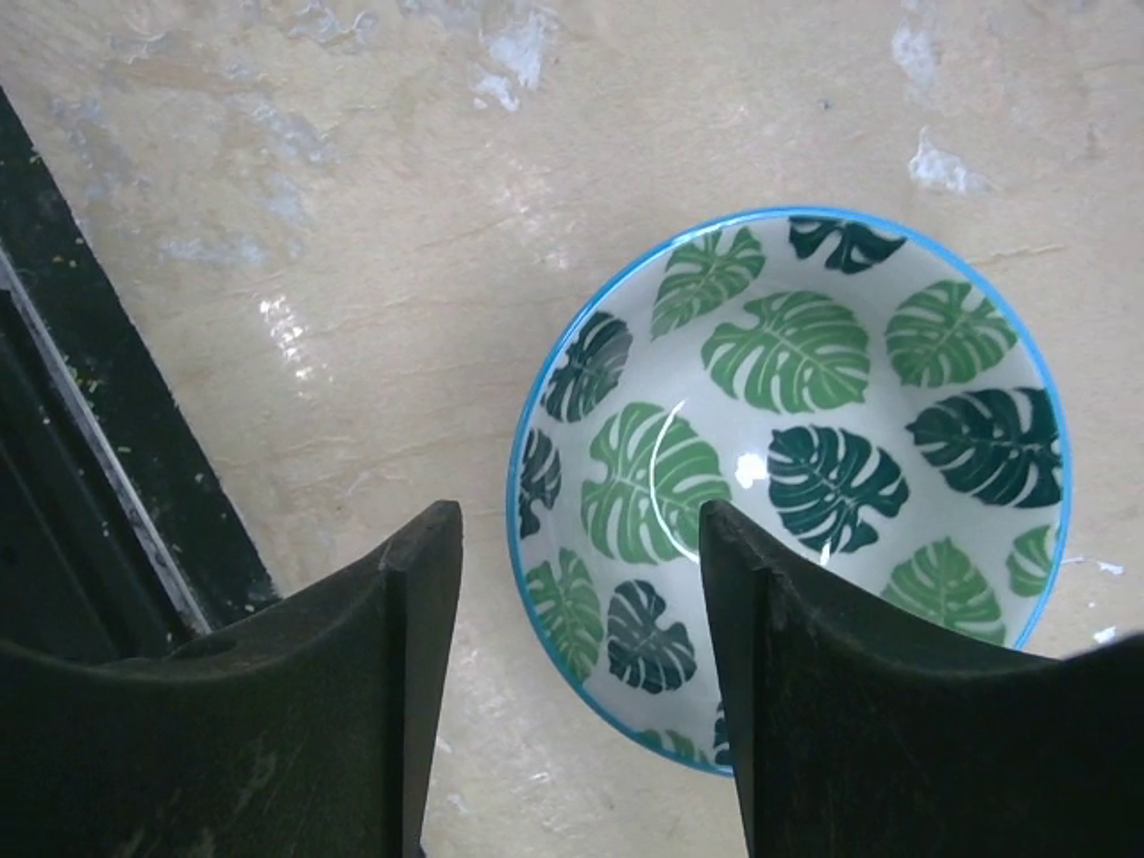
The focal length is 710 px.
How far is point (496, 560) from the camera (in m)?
0.226
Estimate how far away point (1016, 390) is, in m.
0.154
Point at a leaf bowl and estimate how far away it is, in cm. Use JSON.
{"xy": [808, 367], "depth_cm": 18.6}
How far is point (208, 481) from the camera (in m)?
0.244
